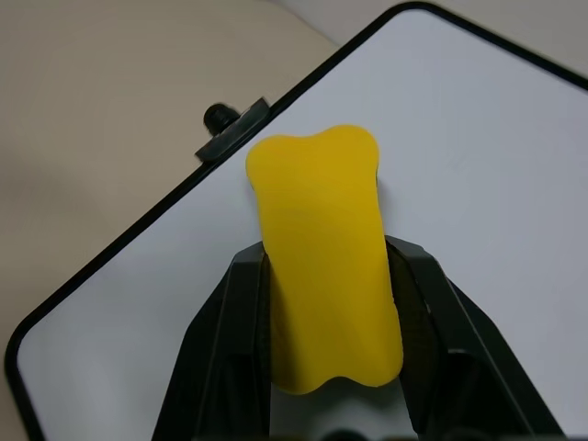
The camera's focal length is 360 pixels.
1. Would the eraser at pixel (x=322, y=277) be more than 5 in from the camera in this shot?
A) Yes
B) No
B
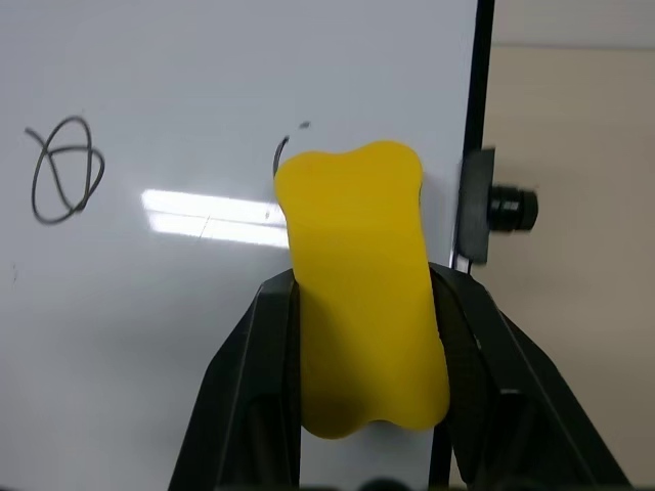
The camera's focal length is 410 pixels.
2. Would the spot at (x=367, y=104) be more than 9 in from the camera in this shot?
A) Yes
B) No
B
